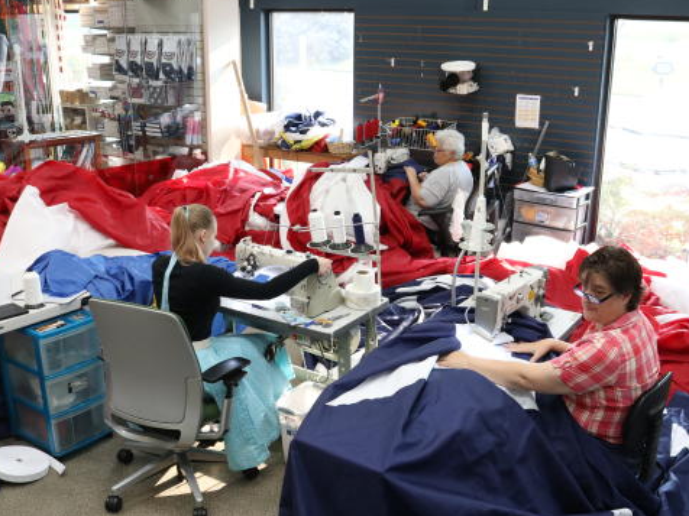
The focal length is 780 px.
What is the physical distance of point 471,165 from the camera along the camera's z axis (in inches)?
223

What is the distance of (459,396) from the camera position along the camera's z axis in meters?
2.12

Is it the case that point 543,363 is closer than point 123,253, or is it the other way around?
point 543,363

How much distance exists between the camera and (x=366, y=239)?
3250 mm

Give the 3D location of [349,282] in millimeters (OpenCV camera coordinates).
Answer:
(23, 110, 3472)

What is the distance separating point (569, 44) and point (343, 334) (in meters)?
3.45

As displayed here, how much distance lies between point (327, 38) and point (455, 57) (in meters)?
1.36

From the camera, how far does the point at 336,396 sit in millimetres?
2325

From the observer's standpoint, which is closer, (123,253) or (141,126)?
(123,253)

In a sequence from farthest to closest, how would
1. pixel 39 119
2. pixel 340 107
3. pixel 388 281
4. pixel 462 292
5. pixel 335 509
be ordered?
pixel 340 107, pixel 39 119, pixel 388 281, pixel 462 292, pixel 335 509

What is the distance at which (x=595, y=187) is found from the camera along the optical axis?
574 cm

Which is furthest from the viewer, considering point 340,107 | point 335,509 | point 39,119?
point 340,107

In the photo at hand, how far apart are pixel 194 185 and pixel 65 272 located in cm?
208

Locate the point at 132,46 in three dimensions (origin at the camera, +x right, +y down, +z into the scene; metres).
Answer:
(-1.70, -1.70, 6.39)

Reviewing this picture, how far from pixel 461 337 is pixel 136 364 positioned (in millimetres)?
1137

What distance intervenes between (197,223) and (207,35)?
427 centimetres

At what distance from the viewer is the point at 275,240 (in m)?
5.29

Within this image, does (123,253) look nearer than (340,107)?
Yes

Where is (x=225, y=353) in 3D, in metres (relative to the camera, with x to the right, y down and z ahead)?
(-0.46, 0.37, 3.04)

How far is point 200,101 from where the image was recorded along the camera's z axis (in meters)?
6.81

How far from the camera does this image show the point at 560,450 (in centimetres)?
217

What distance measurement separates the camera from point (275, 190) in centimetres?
576

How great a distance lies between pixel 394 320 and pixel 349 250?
1122 mm
